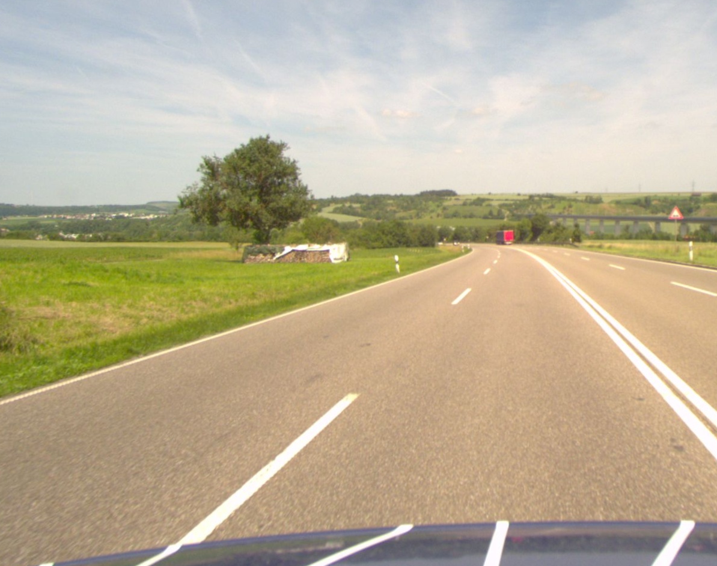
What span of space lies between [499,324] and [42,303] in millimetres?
10067

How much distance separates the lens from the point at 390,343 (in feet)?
30.7

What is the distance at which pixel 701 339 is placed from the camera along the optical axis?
24.6ft

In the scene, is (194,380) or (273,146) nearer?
(194,380)

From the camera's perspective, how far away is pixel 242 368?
851 cm

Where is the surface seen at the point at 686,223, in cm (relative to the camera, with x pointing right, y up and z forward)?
(1908, 342, 2826)

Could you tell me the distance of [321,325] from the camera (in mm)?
12194

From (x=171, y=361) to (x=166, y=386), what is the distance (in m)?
1.70

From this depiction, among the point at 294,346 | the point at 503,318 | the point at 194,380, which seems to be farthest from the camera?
the point at 503,318

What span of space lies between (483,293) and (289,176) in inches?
1540

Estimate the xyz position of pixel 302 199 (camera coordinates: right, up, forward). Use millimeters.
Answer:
(-4622, 7828, 53797)

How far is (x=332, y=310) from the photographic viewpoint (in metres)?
14.6

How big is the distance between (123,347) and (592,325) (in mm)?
7873

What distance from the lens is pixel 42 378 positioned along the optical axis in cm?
856

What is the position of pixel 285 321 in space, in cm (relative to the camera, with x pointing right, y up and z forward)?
(-146, -85, 1326)

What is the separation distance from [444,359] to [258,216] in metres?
44.9

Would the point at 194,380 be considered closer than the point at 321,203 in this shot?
Yes

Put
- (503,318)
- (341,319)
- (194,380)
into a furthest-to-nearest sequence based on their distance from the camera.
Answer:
(341,319)
(503,318)
(194,380)

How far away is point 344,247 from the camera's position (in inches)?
1958

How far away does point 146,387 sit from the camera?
7.80 meters

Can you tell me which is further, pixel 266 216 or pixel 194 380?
pixel 266 216

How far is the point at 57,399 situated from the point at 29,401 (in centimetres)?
28

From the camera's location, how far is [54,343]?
36.7 ft
